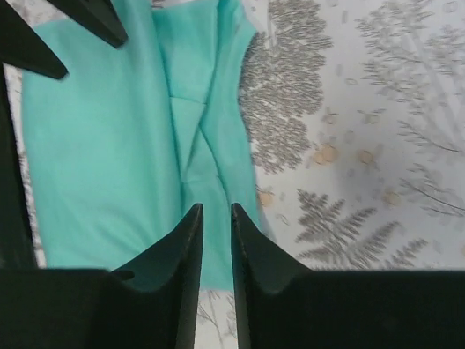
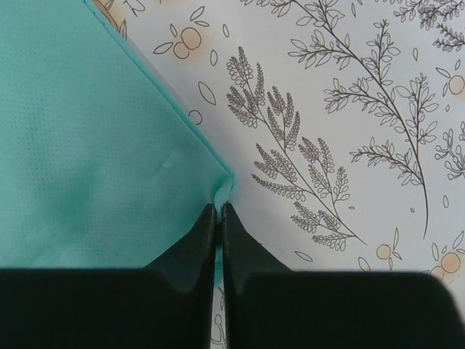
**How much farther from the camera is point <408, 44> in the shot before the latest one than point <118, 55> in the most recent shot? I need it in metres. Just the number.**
0.097

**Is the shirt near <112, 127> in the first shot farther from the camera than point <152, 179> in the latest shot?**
yes

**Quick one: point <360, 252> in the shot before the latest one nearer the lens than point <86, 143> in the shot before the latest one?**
yes

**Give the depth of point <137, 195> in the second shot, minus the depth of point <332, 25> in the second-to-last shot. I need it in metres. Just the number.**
-0.102

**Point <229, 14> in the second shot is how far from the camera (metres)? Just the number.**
0.139

